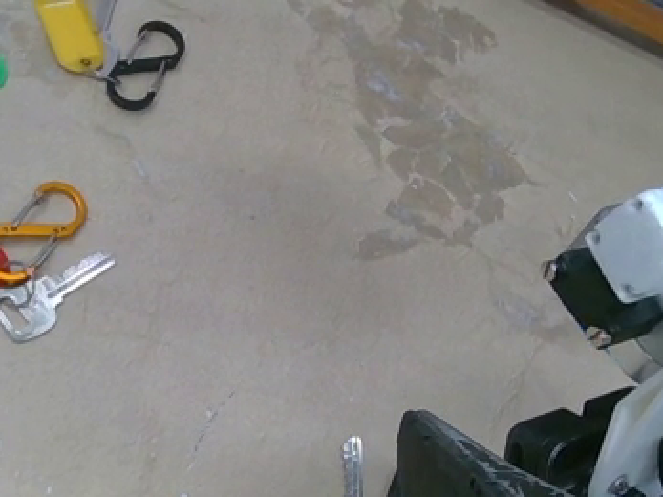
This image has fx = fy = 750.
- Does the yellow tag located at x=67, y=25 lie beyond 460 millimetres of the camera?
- no
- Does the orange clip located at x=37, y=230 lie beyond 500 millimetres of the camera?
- no
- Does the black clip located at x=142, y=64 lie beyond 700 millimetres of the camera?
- no
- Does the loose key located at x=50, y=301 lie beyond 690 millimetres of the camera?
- no
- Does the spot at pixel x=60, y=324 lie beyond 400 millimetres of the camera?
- no
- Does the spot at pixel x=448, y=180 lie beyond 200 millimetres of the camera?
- yes
